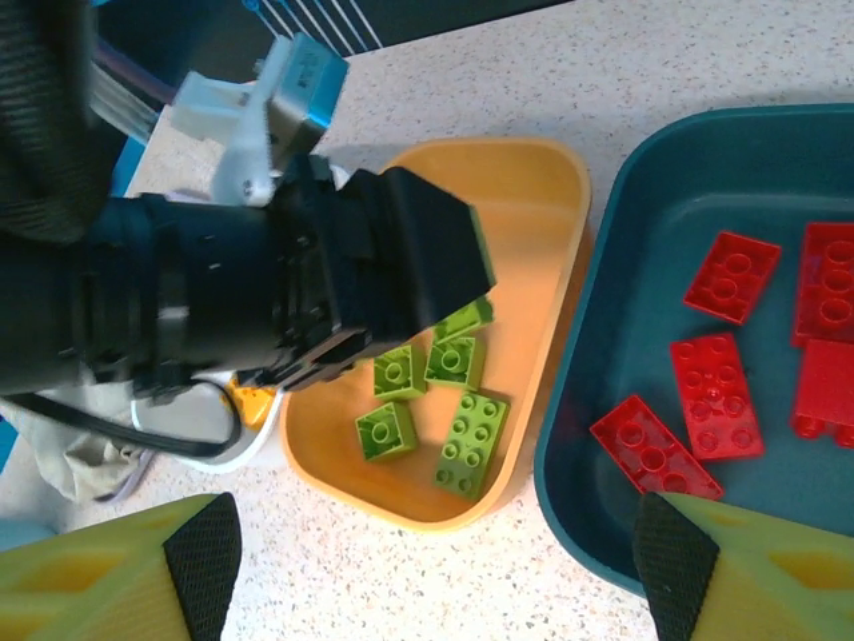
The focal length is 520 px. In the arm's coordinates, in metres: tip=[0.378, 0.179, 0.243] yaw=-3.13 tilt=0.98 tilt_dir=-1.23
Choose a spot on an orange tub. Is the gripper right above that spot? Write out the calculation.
Orange tub: at (526, 186)
Where the gripper would land: (611, 549)
Gap right in the image ≈ -0.024 m
Gap up in the image ≈ 0.234 m
Image right, in the arm's axes = (cos(yaw), sin(yaw)) = (cos(-3.13), sin(-3.13)) = (-1.000, -0.012)
Image up, in the arm's axes = (-sin(yaw), cos(yaw)) = (0.012, -1.000)
Move = gap right · image right + gap up · image up = -0.024 · (-1.000, -0.012) + 0.234 · (0.012, -1.000) = (0.027, -0.234) m
New position = tip + move = (0.378, 0.179) + (0.027, -0.234) = (0.405, -0.055) m
Length of the move = √(0.027² + (-0.234)²) = 0.236 m
Lined up (within 0.02 m)? 0.236 ≥ 0.02, so no
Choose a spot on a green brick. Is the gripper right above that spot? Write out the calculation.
Green brick: at (482, 414)
Where the gripper would land: (611, 549)
Gap right in the image ≈ -0.073 m
Gap up in the image ≈ 0.083 m
Image right, in the arm's axes = (cos(yaw), sin(yaw)) = (cos(-3.13), sin(-3.13)) = (-1.000, -0.012)
Image up, in the arm's axes = (-sin(yaw), cos(yaw)) = (0.012, -1.000)
Move = gap right · image right + gap up · image up = -0.073 · (-1.000, -0.012) + 0.083 · (0.012, -1.000) = (0.074, -0.082) m
New position = tip + move = (0.378, 0.179) + (0.074, -0.082) = (0.452, 0.097) m
Length of the move = √(0.074² + (-0.082)²) = 0.110 m
Lined up (within 0.02 m)? 0.110 ≥ 0.02, so no
